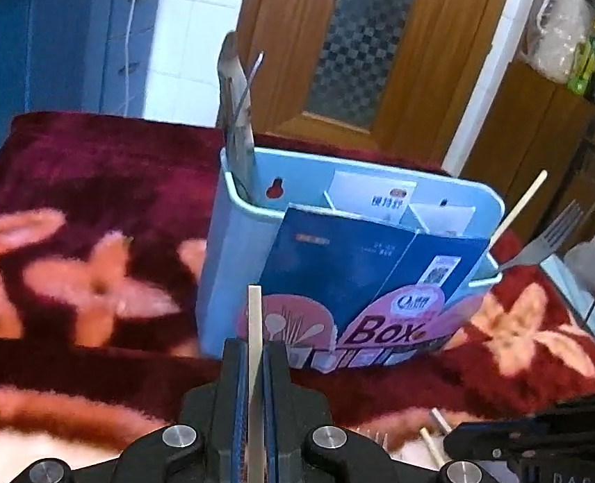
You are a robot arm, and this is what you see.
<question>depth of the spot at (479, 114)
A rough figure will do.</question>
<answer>About 1449 millimeters.</answer>
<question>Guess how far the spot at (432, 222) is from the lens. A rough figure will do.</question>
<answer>About 291 millimeters.</answer>
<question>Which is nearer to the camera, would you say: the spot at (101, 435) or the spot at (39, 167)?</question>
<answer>The spot at (101, 435).</answer>
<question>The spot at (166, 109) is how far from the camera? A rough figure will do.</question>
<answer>About 1532 millimeters.</answer>
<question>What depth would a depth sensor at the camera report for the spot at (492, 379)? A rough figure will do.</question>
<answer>About 286 millimeters.</answer>
